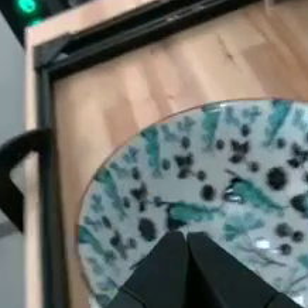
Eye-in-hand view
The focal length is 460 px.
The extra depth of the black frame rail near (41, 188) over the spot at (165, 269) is 409 millimeters.
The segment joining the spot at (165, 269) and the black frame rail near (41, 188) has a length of 428 millimeters.
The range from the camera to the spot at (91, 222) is 167 millimeters.
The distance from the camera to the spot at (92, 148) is 532 millimeters.
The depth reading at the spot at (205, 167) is 201 millimeters.
